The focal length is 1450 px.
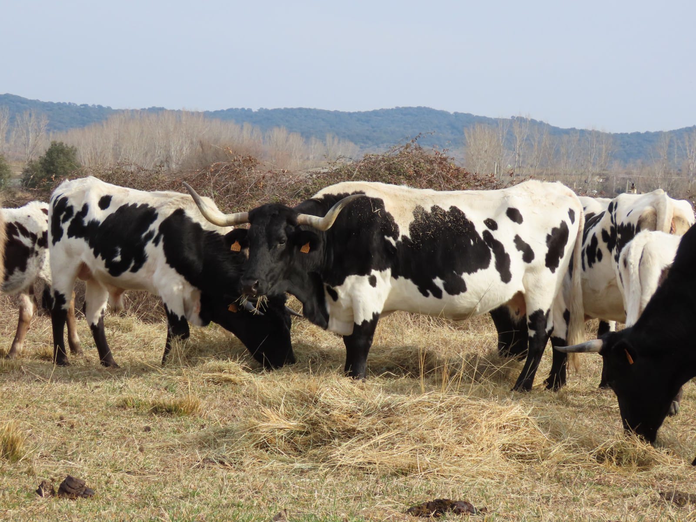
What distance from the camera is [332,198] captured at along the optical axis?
15477mm

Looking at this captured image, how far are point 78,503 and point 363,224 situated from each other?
704 centimetres

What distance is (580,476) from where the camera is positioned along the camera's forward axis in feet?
31.9

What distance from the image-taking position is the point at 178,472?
944cm

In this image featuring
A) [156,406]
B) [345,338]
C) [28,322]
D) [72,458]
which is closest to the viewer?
[72,458]

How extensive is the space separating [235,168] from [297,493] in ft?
61.5

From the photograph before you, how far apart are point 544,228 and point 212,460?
6.62 m

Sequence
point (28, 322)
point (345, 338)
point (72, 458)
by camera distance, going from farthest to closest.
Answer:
point (28, 322), point (345, 338), point (72, 458)

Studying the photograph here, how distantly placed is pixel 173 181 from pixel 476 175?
5.98m

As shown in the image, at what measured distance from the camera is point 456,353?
16.6 m

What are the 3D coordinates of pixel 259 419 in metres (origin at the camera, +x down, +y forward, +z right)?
(1.24, 11.27, -0.69)

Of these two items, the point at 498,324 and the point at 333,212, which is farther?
the point at 498,324

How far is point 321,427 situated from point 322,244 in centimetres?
426

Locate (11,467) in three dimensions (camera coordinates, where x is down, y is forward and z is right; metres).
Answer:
(1.32, 9.27, -2.16)

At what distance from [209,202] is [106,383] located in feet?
11.3

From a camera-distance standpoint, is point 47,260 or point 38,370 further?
point 47,260

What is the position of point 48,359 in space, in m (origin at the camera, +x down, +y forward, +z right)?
(1.19, 17.45, -3.61)

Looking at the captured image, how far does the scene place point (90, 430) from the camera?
11289 mm

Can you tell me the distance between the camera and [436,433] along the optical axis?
406 inches

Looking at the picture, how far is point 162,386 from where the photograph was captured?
46.8ft

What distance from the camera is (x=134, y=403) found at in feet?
41.3

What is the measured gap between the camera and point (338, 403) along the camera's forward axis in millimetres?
11078
